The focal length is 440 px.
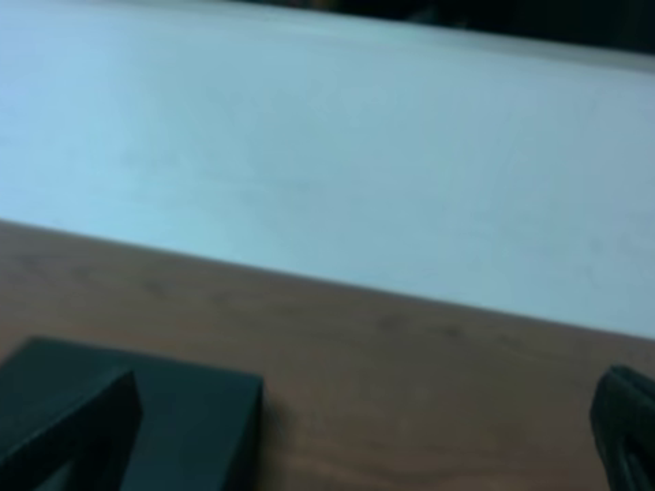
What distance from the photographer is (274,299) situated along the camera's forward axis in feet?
2.06

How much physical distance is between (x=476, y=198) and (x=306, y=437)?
1.253 feet

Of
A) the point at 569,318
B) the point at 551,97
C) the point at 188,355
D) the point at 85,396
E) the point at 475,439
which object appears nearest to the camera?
the point at 85,396

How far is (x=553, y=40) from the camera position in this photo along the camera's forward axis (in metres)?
0.59

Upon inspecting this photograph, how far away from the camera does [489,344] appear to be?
0.58 m

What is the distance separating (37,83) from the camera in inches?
25.93

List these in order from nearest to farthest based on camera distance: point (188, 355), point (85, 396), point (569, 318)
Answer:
point (85, 396)
point (188, 355)
point (569, 318)

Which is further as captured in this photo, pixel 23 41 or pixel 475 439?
pixel 23 41

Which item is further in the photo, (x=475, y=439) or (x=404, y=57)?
(x=404, y=57)

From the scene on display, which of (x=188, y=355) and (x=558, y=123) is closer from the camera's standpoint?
(x=188, y=355)

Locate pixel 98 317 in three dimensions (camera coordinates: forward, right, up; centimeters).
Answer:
(54.9, -27.7, -8.7)

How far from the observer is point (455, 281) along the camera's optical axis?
0.66m

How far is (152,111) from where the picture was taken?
64.0 centimetres

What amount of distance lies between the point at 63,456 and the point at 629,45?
0.75 meters

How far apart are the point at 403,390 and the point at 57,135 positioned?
0.62 metres

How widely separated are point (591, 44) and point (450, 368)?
1.576 feet

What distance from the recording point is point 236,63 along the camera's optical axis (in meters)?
0.59

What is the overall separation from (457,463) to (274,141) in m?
0.45

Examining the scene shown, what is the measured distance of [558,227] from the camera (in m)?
0.60

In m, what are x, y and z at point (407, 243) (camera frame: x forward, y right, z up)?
(0.644, 0.118, 0.003)

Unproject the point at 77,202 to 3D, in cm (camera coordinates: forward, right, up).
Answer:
(72.3, -40.0, 6.9)

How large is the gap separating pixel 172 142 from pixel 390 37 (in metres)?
0.34

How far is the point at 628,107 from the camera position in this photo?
1.737 ft
